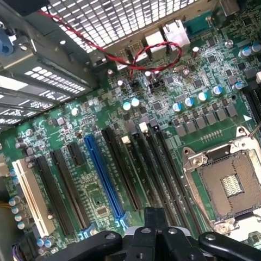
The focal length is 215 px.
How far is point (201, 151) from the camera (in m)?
0.212
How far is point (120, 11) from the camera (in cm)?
14.8
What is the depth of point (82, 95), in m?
0.230
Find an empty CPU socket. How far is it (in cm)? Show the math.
Location: (230, 185)
Edge pixels: (221, 158), (243, 213)
Size in the image = √((243 - 221)² + (213 - 158)²) = 59 px
True size ≈ 5.9 cm
Depth = focal length × true size / size in the image = 215 × 5.9 / 59 = 21.5 cm
